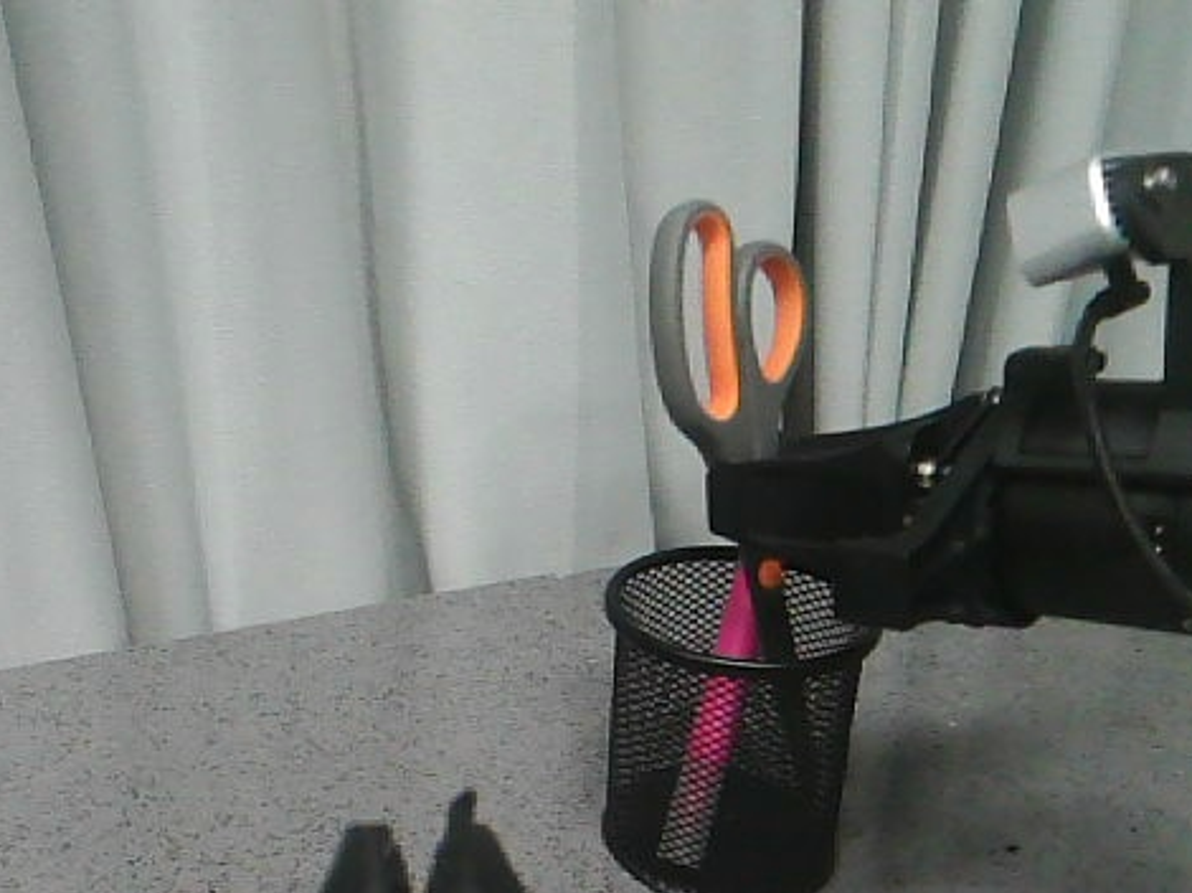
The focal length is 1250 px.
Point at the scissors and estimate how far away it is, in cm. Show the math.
Position in the image: (734, 424)
Edge pixels: (729, 219), (729, 460)
Span in the image = 460 - 219 = 241 px
Actual span: about 7.2 cm
Distance from the camera = focal length * actual span / span in the image = 1250 * 7.2 / 241 = 37.3 cm
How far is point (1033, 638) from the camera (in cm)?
58.4
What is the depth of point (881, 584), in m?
0.341
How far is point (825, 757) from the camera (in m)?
0.401
